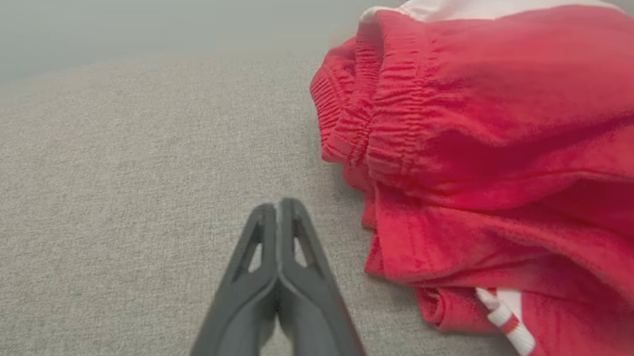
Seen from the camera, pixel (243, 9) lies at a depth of 712 mm.
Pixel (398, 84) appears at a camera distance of 160 mm.
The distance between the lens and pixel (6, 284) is 206 mm.
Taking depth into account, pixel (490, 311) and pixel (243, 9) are 670 mm apart.
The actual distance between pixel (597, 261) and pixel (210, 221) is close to 164 mm.
